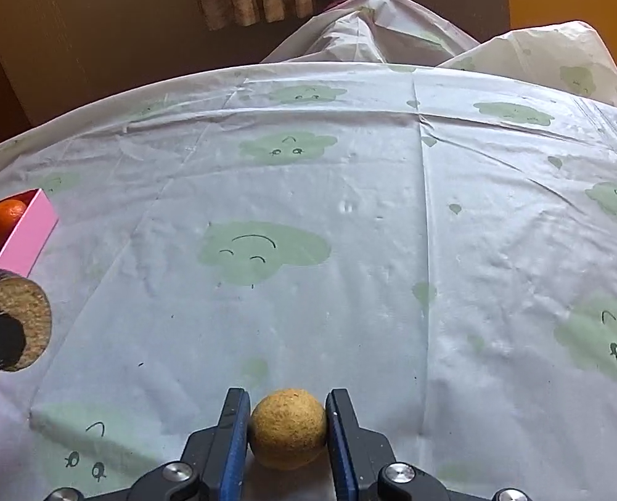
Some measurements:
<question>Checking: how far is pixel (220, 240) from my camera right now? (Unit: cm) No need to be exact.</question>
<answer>20</answer>
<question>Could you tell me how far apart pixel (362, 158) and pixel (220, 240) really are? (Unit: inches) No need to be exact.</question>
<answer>4</answer>
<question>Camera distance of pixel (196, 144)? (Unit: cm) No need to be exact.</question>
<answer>28</answer>
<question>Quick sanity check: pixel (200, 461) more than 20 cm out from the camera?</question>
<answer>Nope.</answer>
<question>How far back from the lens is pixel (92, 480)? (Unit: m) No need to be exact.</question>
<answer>0.11</answer>
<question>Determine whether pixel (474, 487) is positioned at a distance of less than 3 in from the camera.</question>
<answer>Nope.</answer>
